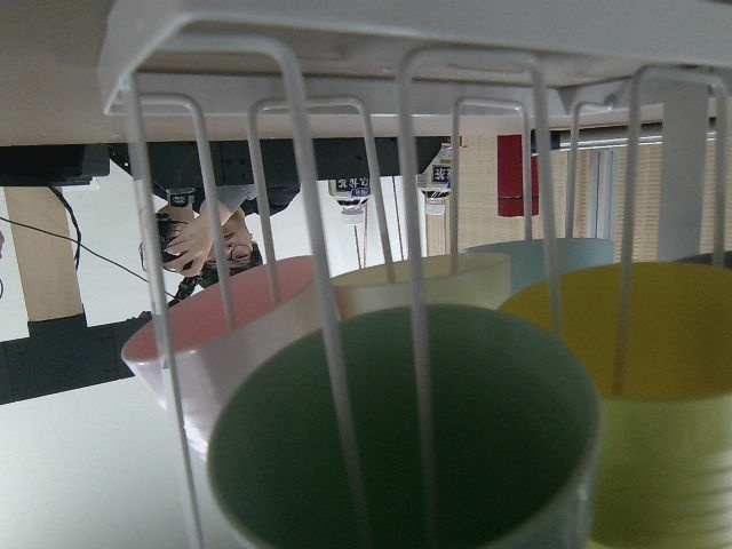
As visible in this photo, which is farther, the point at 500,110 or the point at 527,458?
the point at 500,110

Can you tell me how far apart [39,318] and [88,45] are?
3.479ft

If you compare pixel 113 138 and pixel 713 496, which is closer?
pixel 713 496

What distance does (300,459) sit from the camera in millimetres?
143

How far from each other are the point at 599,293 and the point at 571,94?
0.466 feet

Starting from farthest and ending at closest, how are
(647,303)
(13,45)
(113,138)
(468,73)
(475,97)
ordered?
(113,138)
(475,97)
(468,73)
(647,303)
(13,45)

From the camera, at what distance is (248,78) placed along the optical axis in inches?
7.10

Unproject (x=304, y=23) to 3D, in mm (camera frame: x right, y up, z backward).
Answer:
(-9, 36, -74)

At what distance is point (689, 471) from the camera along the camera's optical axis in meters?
0.12

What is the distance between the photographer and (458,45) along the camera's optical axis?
139mm

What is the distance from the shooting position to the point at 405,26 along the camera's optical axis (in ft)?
0.27

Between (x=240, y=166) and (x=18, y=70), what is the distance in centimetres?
40.7

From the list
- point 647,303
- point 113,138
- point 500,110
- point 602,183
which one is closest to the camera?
point 647,303

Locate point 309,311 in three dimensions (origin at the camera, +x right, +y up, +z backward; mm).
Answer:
(-19, -11, -174)

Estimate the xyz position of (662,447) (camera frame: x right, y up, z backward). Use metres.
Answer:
(0.065, -0.038, -0.117)

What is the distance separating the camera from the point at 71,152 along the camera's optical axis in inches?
19.89

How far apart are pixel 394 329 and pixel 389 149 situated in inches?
20.99

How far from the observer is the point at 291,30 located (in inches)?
4.56

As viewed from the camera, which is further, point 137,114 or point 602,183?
point 602,183

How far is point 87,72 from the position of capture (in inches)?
6.91

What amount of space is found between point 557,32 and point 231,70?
4.19 inches

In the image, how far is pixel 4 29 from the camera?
12.0 cm

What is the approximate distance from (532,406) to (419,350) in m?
0.03
